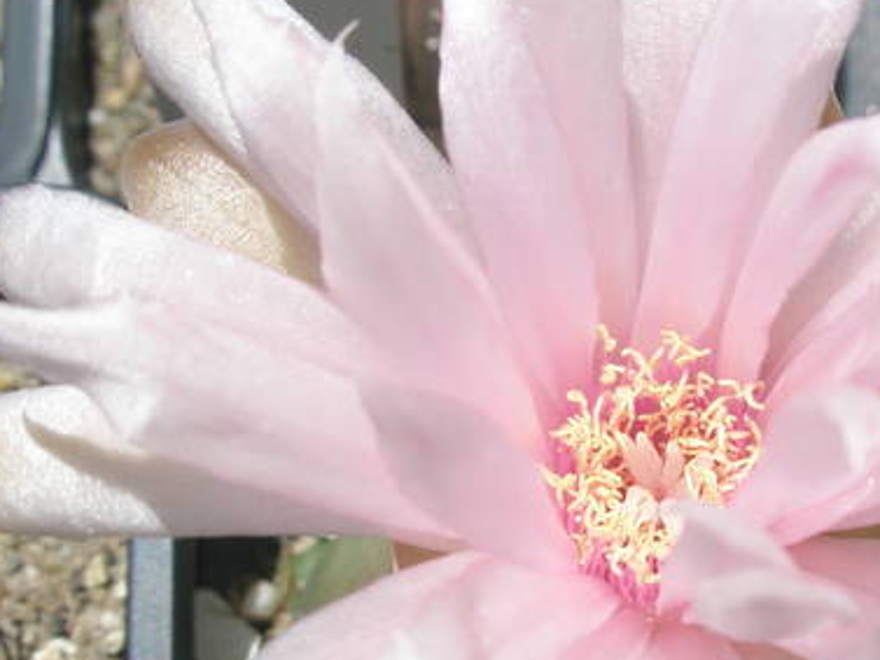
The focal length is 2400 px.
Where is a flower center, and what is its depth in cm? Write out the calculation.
Position in the image: (650, 455)
Edge pixels: (591, 572), (699, 348)
Apparent size = √((699 - 591)² + (572 - 348)²) = 249 px
Actual size ≈ 1.2 cm
Distance = focal length × actual size / apparent size = 2400 × 1.2 / 249 = 11.6 cm
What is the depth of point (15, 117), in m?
0.172
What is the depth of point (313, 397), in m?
0.102
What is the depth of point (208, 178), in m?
0.118
